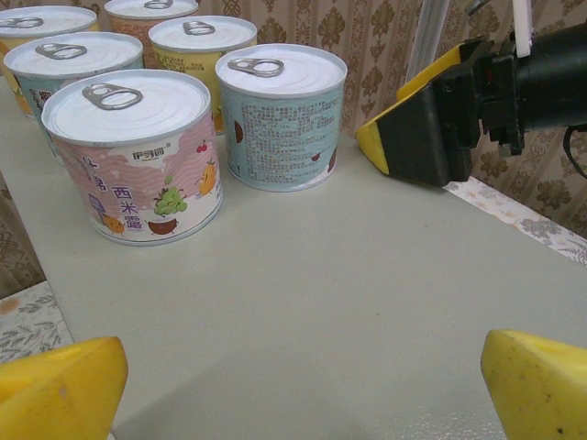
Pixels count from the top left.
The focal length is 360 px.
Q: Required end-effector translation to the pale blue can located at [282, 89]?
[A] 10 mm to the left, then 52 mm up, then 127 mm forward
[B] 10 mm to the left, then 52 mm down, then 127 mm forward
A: [A] 10 mm to the left, then 52 mm up, then 127 mm forward
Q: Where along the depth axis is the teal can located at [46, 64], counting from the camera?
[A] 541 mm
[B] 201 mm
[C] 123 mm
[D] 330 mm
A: [B] 201 mm
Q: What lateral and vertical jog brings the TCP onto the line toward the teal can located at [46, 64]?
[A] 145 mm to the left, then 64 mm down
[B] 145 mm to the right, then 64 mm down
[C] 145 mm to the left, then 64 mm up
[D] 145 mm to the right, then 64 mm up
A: [C] 145 mm to the left, then 64 mm up
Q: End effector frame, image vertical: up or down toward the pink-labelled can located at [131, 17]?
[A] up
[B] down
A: [A] up
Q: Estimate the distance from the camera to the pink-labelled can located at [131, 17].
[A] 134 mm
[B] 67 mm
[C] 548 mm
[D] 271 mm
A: [D] 271 mm
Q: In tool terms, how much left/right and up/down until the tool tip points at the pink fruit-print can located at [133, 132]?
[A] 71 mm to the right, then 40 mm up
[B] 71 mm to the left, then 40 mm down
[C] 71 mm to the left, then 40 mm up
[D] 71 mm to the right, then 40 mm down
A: [C] 71 mm to the left, then 40 mm up
